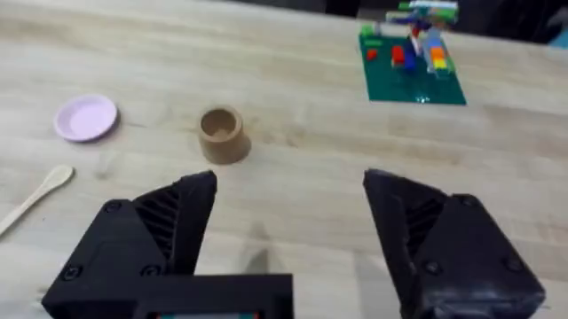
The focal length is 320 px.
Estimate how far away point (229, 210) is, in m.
0.405
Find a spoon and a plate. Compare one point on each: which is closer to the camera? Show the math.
Spoon: at (36, 199), depth: about 39.1 cm
Plate: at (86, 119), depth: about 45.1 cm
Depths: 39.1 < 45.1
Answer: spoon
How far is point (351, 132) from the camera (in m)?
0.481
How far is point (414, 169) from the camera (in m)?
0.456
